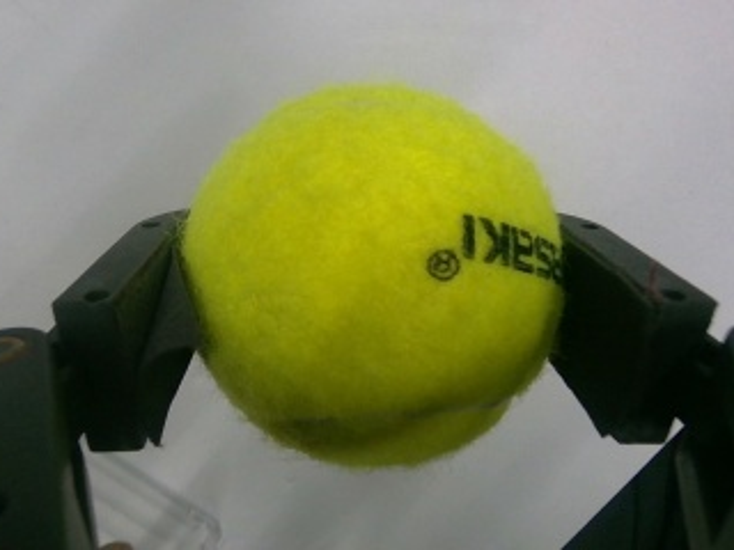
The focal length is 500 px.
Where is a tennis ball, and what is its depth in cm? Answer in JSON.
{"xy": [370, 244], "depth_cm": 7.7}
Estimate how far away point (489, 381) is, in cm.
8.2
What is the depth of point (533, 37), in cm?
17.2
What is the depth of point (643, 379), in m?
0.08
